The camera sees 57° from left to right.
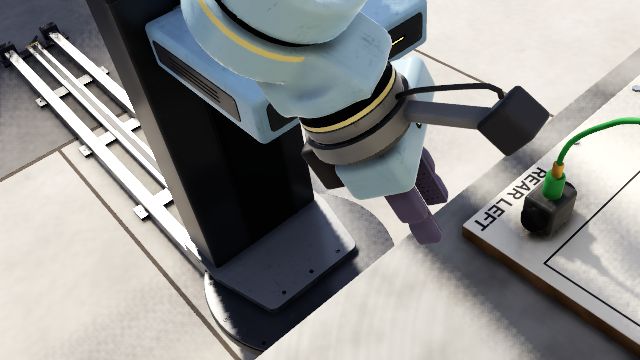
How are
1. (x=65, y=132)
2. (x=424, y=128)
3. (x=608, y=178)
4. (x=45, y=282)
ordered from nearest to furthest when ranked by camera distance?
(x=424, y=128), (x=608, y=178), (x=45, y=282), (x=65, y=132)

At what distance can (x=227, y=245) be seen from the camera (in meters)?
1.305

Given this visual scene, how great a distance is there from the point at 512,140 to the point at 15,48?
275.4 centimetres

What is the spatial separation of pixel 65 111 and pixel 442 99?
138.0 centimetres

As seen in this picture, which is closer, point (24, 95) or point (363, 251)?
point (363, 251)

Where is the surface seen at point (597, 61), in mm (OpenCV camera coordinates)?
(981, -419, 2101)

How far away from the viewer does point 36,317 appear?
63.70 inches

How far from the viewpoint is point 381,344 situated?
1.700 feet

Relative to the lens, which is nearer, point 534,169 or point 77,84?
point 534,169

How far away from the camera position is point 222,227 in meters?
1.265

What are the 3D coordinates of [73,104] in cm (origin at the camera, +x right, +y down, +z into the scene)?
(-95.7, -29.3, 230.7)

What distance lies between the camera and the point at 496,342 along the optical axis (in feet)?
1.661

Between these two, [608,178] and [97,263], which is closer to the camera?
[608,178]

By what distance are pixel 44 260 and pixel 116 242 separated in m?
0.215

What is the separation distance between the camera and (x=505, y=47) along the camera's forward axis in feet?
7.303

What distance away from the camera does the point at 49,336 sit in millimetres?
1570

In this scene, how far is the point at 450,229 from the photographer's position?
0.597 meters

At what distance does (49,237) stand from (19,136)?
1.915 feet

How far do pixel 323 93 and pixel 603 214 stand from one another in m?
0.375

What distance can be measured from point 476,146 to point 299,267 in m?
0.843

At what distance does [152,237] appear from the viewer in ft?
5.812

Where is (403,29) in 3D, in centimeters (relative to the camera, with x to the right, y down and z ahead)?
(12.1, -21.8, 86.1)

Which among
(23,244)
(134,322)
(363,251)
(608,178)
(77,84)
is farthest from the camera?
(77,84)
